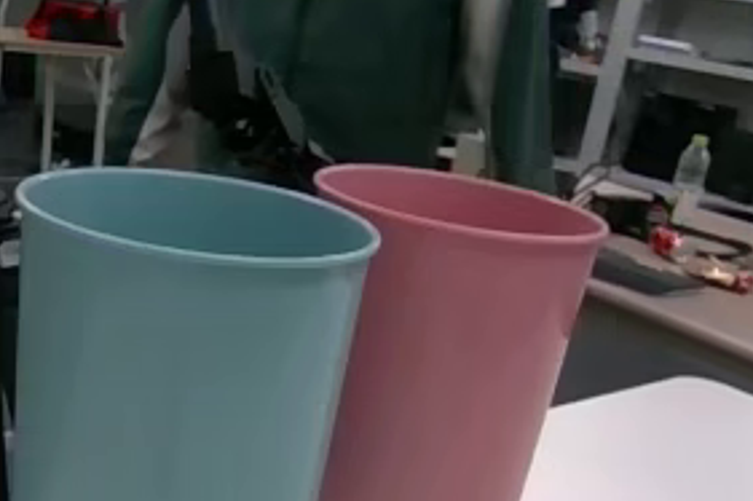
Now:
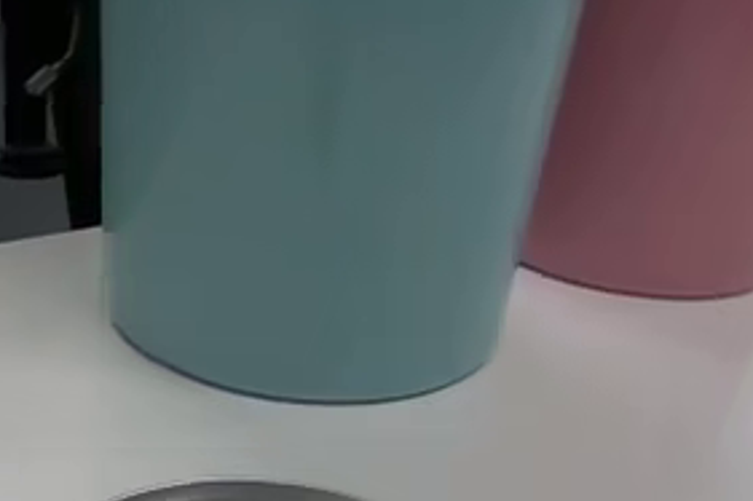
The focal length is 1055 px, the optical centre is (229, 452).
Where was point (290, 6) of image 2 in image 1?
[136, 478]
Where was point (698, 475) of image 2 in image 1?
out of view
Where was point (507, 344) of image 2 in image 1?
out of view
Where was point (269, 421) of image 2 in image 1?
out of view
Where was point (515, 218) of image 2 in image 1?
out of view
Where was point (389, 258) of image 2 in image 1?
out of view
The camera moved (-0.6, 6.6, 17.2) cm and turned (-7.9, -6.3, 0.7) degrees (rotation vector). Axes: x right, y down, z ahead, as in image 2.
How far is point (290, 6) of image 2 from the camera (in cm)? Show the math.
Match in image 1: (136, 478)
Lens distortion: small
With the camera's turn undone = (136, 478) rotated by (7.9, 6.3, -0.7) degrees = (252, 332)
Disparity in y = 332 - 6 = 326 px
Pixels from centre = 332 - 452 = -120 px
Depth = (focal length × move down - pixels from centre × move ahead) / disparity = (1055 × 6.6 - (-120) × 17.2) / 326 = (6963 - (-2064)) / 326 = 9027 / 326 = 27.7 cm
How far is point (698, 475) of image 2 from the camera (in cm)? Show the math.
Match in image 1: out of view, so can't triangulate
Estimated depth ≈ 32.5 cm
